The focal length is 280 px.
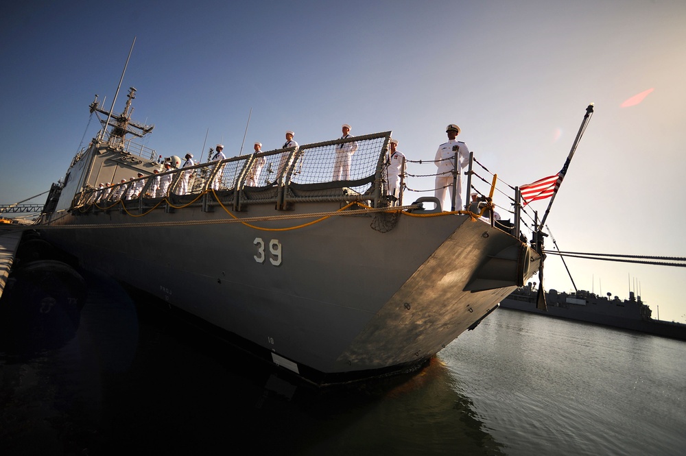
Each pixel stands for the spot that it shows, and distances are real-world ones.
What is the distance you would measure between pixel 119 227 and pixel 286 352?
784 cm

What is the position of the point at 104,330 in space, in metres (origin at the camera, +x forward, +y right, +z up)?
(7.55, -6.32, -2.71)

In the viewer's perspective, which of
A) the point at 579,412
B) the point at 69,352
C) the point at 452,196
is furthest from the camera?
the point at 579,412

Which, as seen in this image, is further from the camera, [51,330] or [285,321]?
[51,330]

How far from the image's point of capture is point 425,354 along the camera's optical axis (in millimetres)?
7055

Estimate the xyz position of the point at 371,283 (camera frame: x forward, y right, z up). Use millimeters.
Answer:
(4113, 411, -803)

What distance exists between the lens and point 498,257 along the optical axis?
470 cm

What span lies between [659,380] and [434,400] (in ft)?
51.1

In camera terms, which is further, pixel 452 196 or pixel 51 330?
pixel 51 330

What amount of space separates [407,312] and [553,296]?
175ft

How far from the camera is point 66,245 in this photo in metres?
15.8

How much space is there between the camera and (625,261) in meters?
3.59

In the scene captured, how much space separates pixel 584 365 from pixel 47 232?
31822 mm

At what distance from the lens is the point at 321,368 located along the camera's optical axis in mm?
5121

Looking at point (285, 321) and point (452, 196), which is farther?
point (285, 321)

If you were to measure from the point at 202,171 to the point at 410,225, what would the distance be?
282 inches

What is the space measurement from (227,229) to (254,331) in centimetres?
217

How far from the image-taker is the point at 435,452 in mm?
4324

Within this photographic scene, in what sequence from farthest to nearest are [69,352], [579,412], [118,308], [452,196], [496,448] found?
[118,308] → [579,412] → [69,352] → [496,448] → [452,196]

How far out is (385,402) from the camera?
226 inches

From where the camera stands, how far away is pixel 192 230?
6.52 m

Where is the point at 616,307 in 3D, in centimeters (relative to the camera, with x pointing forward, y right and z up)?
(3984, 3826, -1114)

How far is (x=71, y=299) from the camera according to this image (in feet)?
23.5
